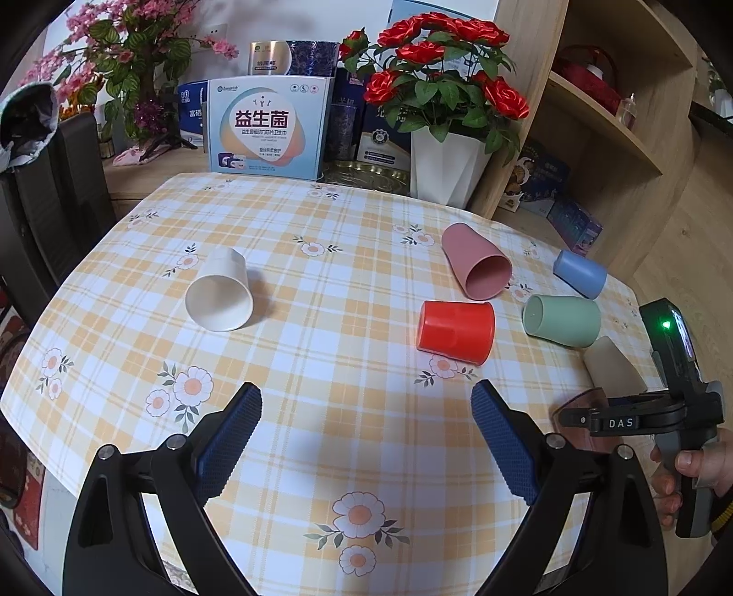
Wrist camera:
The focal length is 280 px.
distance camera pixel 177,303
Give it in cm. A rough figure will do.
26 centimetres
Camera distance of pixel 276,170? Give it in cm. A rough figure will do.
56 centimetres
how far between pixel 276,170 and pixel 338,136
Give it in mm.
188 millimetres
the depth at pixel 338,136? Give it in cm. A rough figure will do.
61 centimetres
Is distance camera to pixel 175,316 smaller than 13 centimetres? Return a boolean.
false
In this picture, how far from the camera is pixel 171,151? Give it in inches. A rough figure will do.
26 inches
